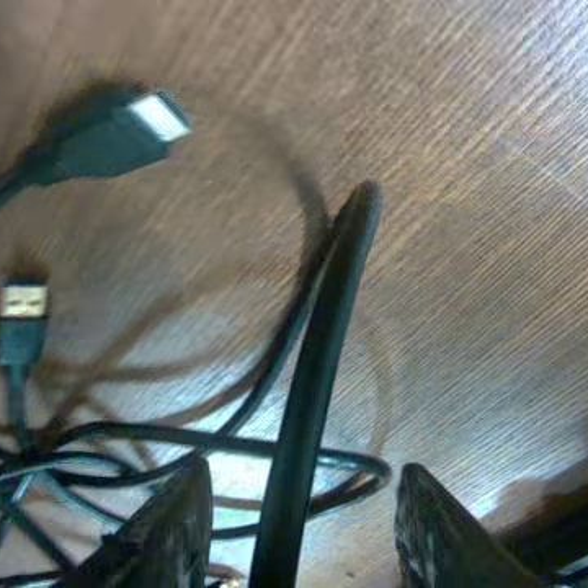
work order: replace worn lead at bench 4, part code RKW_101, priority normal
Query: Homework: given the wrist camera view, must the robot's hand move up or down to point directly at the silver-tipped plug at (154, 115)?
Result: In the picture, up.
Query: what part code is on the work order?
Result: the part code is RKW_101.
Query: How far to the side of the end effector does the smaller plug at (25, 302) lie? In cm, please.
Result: Something like 9.7 centimeters left.
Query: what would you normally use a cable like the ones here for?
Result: connecting electronic devices
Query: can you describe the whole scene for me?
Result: black cables with metal-tipped connectors are lying in a loose tangle on a brown wood-grain surface. a thick black cable-like piece rises toward the camera in the middle, and dark gripper fingers show at the bottom edge. light is glaring off parts of the surface.
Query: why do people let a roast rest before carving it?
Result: resting lets the juices settle back into the meat so less runs out when you cut it.
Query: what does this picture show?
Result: it shows a close-up view of black cables and their connectors on a wood-grain surface, with a gripper reaching in from the bottom.
